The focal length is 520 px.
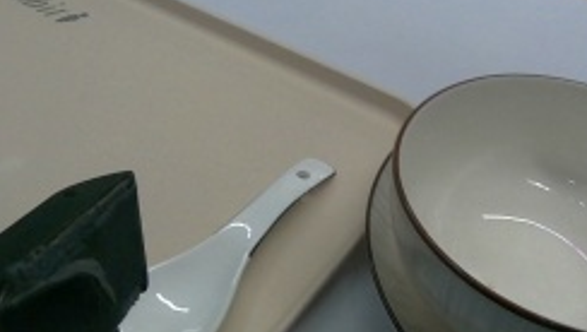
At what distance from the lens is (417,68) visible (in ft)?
1.086

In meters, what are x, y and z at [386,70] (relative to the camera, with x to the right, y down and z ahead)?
(0.060, -0.061, 0.329)

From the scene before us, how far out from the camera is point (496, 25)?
0.371 metres

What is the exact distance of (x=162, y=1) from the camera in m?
0.364

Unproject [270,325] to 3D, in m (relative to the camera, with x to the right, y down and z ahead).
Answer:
(-0.008, 0.061, 0.202)

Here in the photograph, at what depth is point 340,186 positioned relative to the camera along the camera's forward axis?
0.253 m

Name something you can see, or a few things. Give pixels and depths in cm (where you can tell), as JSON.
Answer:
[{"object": "bowl", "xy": [552, 220]}, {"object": "spoon", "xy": [205, 277], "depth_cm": 21.2}]

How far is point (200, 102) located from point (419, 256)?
183 millimetres

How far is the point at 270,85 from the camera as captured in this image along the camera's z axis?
0.309m

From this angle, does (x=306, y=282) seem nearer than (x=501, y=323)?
No

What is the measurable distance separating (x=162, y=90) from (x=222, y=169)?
0.244ft

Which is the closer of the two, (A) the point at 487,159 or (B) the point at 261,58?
(A) the point at 487,159

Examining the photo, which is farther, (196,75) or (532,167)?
(196,75)

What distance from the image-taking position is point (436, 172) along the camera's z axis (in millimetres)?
198

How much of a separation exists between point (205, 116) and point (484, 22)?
0.222 metres

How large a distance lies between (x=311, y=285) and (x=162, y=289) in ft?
0.189

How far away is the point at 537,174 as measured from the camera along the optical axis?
20.1cm

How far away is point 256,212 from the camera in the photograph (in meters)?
0.239
